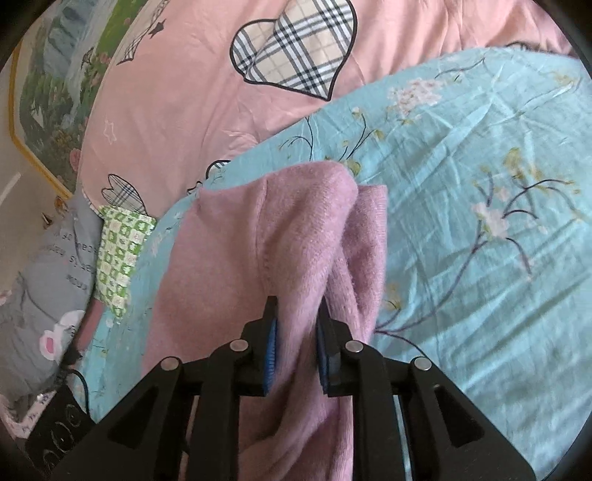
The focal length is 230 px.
Need depth of the surface at <396, 279> from the camera. No need to be exact. 14 centimetres
The surface at <266, 157> is how far from the surface at <126, 400>? No need to be exact. 32 centimetres
What is the distance between the camera and the surface at <339, 111>? No need to be exact. 24 centimetres
Which is the far one, the surface at <266, 157> or the surface at <130, 170>? the surface at <130, 170>
How much farther into the scene does the surface at <111, 306> lie than the surface at <442, 210>? No need to be exact. 40 centimetres
Find the depth of the surface at <126, 400>. No need to be exact. 5 centimetres
